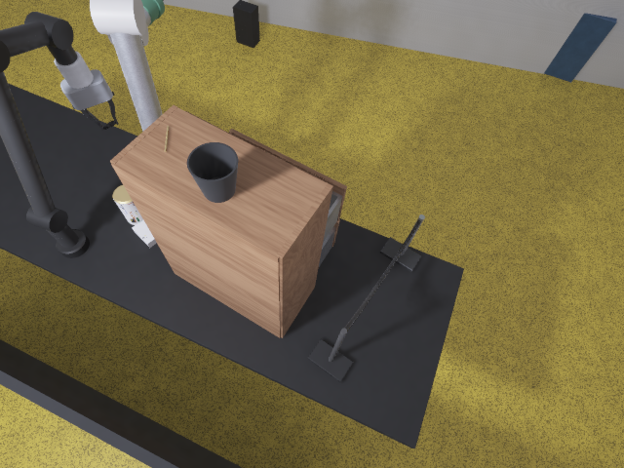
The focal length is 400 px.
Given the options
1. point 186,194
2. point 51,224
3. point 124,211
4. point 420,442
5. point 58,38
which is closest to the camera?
point 186,194

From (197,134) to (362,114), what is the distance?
6.616 feet

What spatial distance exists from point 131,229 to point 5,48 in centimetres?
55.5

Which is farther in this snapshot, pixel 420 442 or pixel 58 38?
pixel 420 442

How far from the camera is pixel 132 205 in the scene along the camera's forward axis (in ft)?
3.609

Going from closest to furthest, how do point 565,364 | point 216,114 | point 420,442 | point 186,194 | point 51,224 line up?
1. point 186,194
2. point 51,224
3. point 420,442
4. point 565,364
5. point 216,114

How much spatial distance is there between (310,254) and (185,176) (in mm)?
294

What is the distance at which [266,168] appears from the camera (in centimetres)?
72.1

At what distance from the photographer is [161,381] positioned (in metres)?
1.721

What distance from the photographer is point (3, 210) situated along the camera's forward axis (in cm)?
118.3

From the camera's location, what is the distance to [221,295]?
1026mm

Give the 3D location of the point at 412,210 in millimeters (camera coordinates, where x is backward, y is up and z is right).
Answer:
(-2251, 135, 571)

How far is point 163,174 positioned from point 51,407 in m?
0.508

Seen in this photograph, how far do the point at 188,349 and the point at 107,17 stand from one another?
4.544 feet

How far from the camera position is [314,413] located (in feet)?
5.566

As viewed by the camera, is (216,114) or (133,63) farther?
(216,114)

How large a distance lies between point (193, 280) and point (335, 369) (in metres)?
0.438

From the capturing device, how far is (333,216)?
97.1 cm

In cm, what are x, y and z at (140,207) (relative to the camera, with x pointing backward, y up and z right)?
(-80.8, 5.4, -34.7)

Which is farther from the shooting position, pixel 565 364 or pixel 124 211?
pixel 565 364

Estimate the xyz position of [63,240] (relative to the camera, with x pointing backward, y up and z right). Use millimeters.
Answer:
(-1065, -17, -664)

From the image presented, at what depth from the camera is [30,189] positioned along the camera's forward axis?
91.5 cm

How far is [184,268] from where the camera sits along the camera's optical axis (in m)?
1.011
